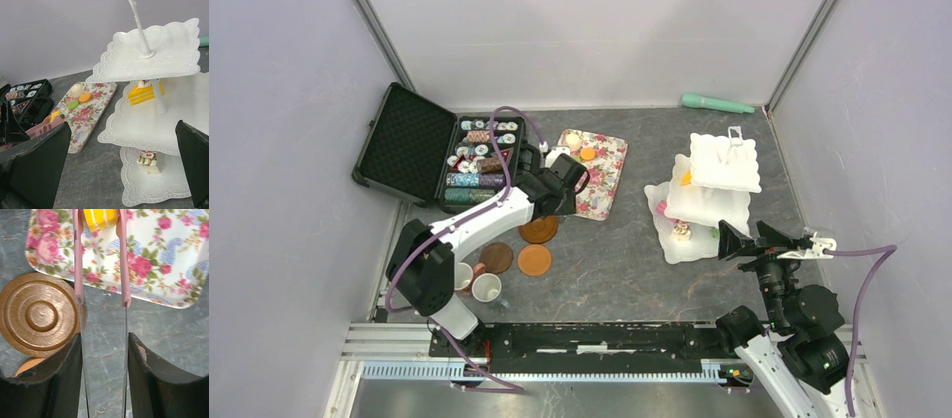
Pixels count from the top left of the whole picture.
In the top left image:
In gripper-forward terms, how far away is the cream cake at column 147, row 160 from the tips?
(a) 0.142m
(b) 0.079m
b
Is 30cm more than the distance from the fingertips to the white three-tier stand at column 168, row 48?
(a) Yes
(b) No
a
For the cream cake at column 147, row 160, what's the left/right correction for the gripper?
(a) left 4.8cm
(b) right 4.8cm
b
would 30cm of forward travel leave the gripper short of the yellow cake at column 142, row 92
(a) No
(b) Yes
a
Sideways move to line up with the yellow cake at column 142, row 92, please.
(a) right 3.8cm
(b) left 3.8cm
a
